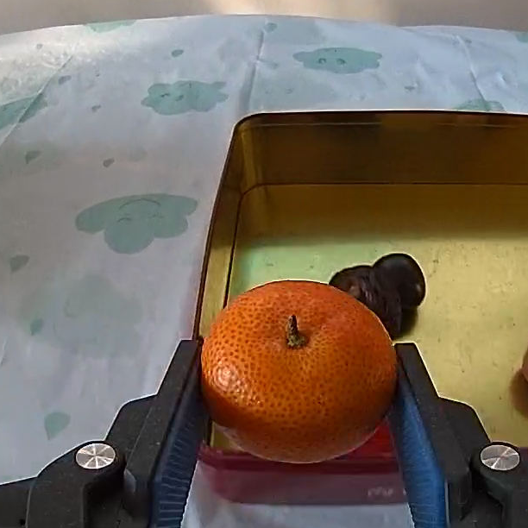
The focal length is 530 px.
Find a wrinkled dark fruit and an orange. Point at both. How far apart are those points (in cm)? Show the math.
Wrinkled dark fruit: at (400, 273), depth ≈ 22.5 cm
Orange: at (299, 366), depth ≈ 9.7 cm
Offset across the image ≈ 4.5 cm
Depth offset = 22.5 - 9.7 = 12.8 cm
Straight-line distance = sqrt(offset across the image^2 + depth offset^2) = sqrt(4.5^2 + 12.8^2) = 13.6 cm
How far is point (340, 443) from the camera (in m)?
0.098
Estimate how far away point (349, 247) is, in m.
0.266
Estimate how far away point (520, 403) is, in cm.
19.9
